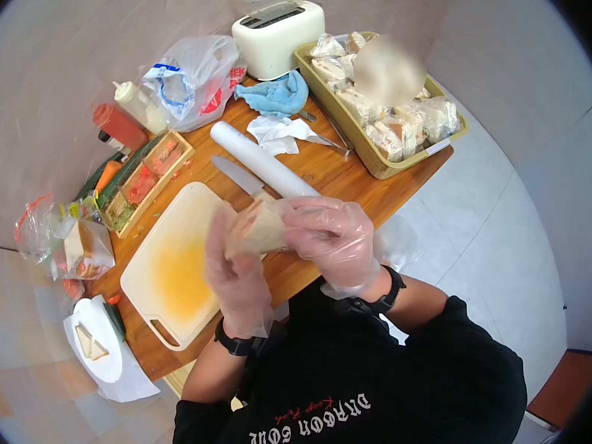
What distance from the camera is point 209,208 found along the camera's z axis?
44.2cm

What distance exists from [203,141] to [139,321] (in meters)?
0.461

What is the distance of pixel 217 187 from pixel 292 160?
16.6cm

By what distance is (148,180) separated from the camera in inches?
16.90

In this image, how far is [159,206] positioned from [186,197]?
0.086 meters

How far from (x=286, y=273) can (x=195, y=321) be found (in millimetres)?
216

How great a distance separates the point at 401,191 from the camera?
1.419 ft

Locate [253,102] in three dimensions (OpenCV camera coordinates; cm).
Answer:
(-8.2, -24.2, 41.0)

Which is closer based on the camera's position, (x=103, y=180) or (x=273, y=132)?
(x=273, y=132)

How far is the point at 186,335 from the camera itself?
1.301ft

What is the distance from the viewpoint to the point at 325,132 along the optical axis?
1.523ft

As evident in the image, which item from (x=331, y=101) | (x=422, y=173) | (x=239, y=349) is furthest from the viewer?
(x=422, y=173)

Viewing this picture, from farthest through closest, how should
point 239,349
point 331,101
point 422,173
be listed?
point 422,173 > point 331,101 > point 239,349

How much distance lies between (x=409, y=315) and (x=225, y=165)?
1.491ft

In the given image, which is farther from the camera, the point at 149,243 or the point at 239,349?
the point at 149,243

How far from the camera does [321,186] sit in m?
0.441

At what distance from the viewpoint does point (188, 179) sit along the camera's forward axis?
18.51 inches

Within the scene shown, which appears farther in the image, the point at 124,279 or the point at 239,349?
the point at 124,279

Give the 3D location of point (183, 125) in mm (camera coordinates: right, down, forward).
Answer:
(-252, -222, 440)

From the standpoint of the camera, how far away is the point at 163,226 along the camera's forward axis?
443mm

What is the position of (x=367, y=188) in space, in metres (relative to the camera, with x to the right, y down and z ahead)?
(0.144, -0.068, 0.439)

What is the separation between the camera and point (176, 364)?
0.390m

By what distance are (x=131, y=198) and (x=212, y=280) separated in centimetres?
35.5
